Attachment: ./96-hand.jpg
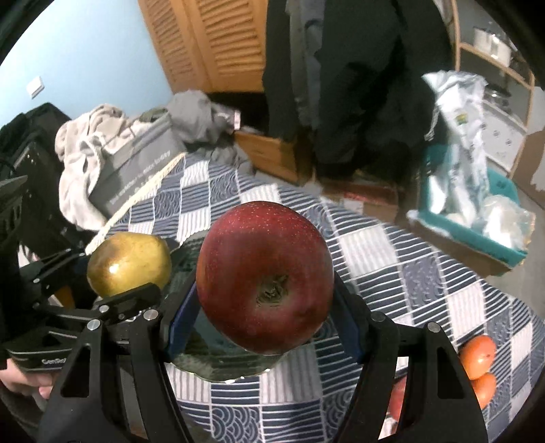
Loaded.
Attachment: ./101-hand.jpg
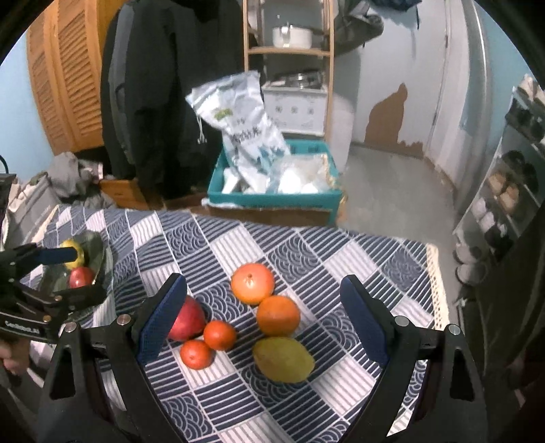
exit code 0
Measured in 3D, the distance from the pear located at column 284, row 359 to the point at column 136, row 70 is 29.0 inches.
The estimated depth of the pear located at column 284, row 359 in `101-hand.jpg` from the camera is 8.3 inches.
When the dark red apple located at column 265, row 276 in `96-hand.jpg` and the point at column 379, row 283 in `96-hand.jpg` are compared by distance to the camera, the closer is the dark red apple located at column 265, row 276 in `96-hand.jpg`.
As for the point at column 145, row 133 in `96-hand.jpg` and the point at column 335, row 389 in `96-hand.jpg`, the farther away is the point at column 145, row 133 in `96-hand.jpg`.
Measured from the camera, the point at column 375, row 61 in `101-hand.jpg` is 37.7 inches away.
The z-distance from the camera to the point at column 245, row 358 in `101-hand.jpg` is 10.1 inches.
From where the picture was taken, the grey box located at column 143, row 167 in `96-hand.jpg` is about 20.2 inches away.
